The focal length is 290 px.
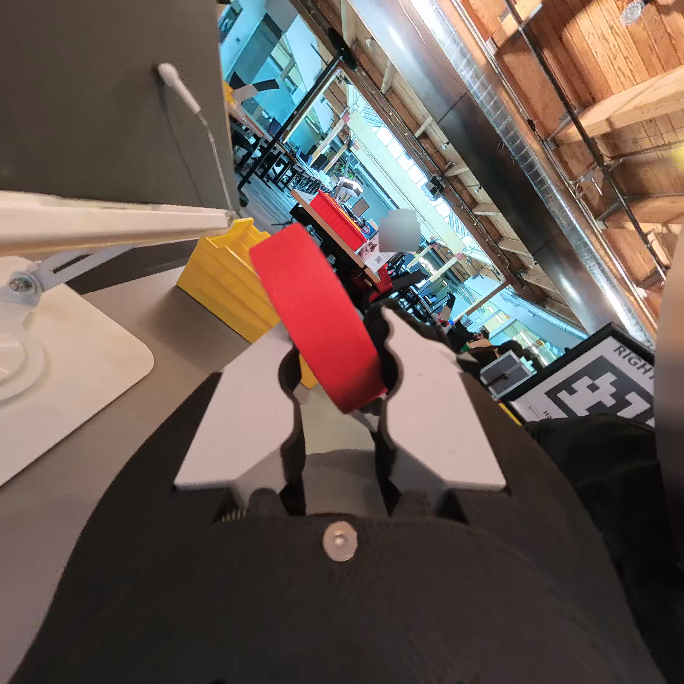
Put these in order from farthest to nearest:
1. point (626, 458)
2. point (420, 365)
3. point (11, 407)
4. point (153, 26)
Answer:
point (626, 458)
point (11, 407)
point (153, 26)
point (420, 365)

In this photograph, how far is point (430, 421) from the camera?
0.250ft

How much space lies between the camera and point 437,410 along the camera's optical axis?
0.079 metres

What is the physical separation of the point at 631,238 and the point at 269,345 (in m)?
5.366

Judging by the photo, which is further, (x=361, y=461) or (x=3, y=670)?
(x=361, y=461)

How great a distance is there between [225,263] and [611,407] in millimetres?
849

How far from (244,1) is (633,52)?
228.01 inches

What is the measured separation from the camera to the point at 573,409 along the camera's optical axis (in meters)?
0.684

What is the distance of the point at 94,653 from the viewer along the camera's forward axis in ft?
0.125

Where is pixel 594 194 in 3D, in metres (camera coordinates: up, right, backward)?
(1.864, 3.181, -3.622)

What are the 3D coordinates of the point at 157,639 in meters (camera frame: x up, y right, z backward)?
(-0.041, -0.025, -0.039)

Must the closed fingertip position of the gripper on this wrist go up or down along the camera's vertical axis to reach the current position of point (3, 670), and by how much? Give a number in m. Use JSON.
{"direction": "down", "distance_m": 0.172}

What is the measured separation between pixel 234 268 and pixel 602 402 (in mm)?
827

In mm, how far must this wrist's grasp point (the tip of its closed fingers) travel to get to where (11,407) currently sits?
240

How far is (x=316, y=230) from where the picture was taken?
1755 millimetres

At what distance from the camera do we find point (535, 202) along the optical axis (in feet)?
12.685

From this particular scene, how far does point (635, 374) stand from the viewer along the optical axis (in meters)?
0.637

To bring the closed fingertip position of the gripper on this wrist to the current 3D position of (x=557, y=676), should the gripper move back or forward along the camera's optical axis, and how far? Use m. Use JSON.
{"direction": "back", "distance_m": 0.115}

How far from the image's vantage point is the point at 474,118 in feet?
11.551

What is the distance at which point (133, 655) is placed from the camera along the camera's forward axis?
38 millimetres

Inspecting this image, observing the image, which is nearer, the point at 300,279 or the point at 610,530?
the point at 300,279

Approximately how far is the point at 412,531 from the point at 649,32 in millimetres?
4078

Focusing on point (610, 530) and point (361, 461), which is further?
point (361, 461)

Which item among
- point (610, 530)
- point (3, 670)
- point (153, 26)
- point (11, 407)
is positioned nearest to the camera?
point (3, 670)

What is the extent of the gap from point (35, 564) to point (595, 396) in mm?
916

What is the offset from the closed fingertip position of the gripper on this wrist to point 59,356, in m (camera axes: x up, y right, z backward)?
(-0.027, -0.237, -0.089)

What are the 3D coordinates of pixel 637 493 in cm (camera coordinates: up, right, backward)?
(-17.4, 34.0, -33.0)
